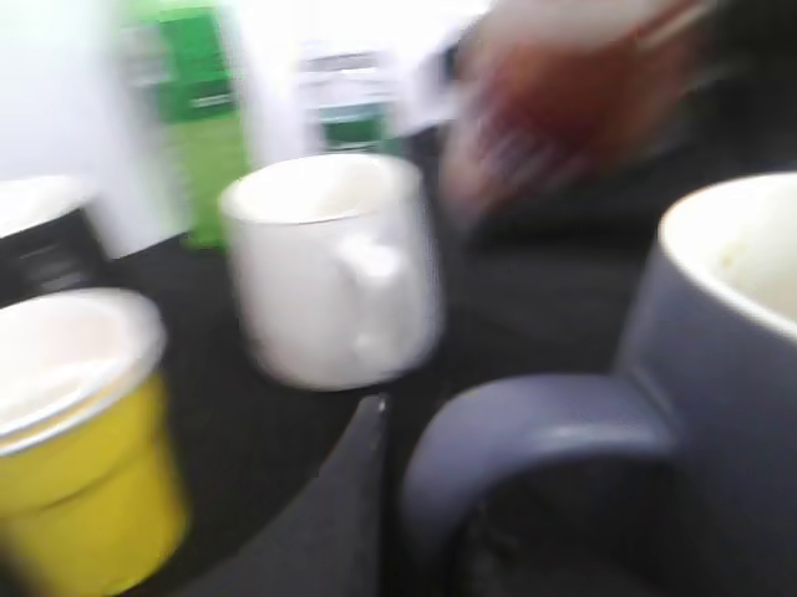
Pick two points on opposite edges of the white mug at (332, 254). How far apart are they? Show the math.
Physical size: about 11.7 cm
Endpoints: (313, 157), (359, 387)
Size in the image = sqrt((359 - 313)^2 + (387 - 157)^2) = 235 px
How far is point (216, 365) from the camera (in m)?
0.314
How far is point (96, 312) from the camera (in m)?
0.211
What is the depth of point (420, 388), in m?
0.282
